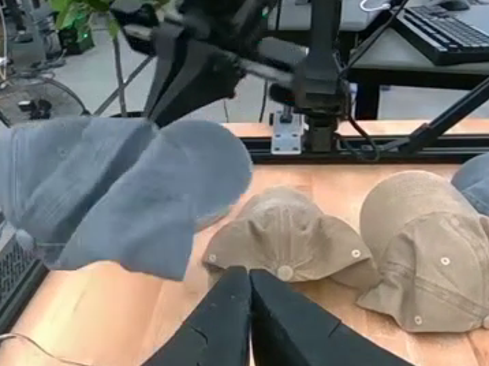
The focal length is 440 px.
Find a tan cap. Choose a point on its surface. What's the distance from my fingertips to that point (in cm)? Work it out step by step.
Where the fingertips would meet: pixel (241, 281), depth ≈ 11.0 cm
Tan cap: pixel (465, 269), depth ≈ 44.2 cm
Ahead = object depth − fingertip depth = 44.2 − 11.0 = 33.2 cm
Right of the fingertips ≈ 25.6 cm
Down from the fingertips ≈ 4.7 cm
Straight-line distance = √(ahead² + right² + down²) = √(33.2² + 25.6² + 4.7²) = 42.2 cm
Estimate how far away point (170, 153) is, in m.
0.305
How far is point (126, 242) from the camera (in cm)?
28.5
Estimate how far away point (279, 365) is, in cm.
7.6
